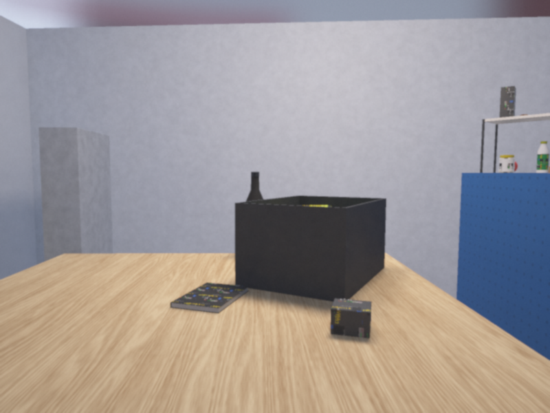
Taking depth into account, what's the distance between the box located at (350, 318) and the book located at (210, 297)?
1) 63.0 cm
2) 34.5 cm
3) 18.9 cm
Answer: 2
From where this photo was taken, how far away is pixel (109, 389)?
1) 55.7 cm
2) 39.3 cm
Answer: 1
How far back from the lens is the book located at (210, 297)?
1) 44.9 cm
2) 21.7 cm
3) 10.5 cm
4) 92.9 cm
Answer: 4
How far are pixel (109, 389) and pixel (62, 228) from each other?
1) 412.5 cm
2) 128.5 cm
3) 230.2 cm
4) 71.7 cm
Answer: 3
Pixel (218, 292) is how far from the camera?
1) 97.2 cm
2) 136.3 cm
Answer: 1
